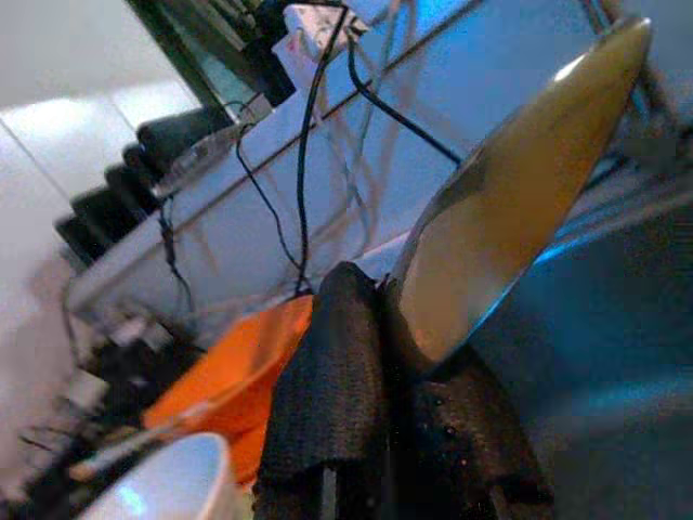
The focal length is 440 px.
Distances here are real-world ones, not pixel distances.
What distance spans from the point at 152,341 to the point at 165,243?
16.7 cm

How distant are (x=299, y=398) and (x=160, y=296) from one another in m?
0.708

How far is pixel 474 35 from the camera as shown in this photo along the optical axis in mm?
371

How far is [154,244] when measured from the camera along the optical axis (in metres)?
0.632

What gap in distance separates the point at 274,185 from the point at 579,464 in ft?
1.337

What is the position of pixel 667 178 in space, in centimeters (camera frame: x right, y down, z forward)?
(24.6, -5.8, 32.9)

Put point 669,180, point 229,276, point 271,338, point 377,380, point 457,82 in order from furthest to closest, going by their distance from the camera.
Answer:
point 229,276, point 271,338, point 457,82, point 669,180, point 377,380

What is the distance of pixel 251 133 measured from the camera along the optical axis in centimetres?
48.3

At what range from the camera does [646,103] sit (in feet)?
1.060

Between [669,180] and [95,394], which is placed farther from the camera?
[95,394]

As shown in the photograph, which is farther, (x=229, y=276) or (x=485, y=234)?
(x=229, y=276)

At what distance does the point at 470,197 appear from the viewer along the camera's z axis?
64 mm

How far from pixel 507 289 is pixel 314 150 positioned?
1.409 feet

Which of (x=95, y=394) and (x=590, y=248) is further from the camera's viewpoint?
(x=95, y=394)

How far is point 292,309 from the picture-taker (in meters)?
0.454

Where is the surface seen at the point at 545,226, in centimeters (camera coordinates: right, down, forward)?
(2.8, -0.4, 6.1)

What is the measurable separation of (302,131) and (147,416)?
31.6 centimetres

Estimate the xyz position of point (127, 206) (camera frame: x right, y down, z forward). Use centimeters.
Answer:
(-35.1, -7.7, 69.5)

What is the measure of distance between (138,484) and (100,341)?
1.578 ft

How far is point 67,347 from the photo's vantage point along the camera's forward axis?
2.491 feet

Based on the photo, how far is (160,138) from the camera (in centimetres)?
60.6

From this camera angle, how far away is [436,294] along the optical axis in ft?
0.213

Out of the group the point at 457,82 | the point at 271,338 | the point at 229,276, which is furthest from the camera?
the point at 229,276
